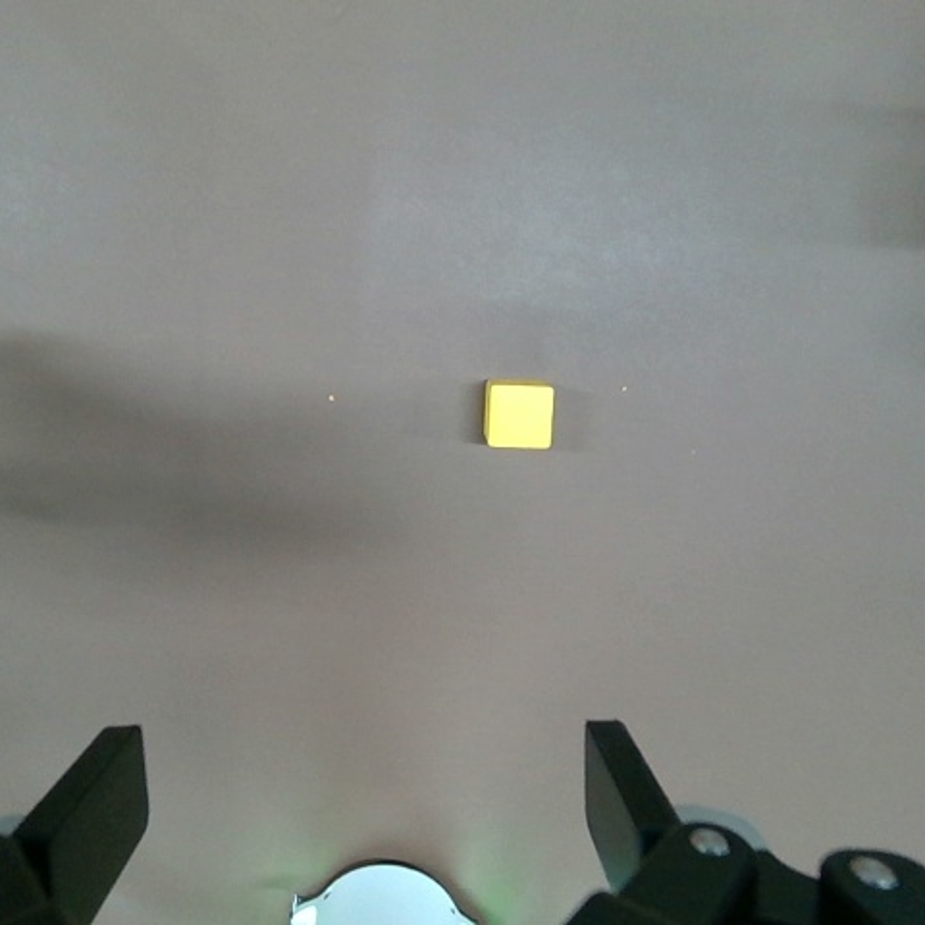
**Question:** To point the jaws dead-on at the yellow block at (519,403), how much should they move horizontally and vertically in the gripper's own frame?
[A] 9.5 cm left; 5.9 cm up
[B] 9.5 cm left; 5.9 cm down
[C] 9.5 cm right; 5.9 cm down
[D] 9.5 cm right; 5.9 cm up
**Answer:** D

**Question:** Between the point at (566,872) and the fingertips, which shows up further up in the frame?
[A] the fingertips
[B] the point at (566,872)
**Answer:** A

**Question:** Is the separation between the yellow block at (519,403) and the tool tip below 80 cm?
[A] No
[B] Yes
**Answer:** B

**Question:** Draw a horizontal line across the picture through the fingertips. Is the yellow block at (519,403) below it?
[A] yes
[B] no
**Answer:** B

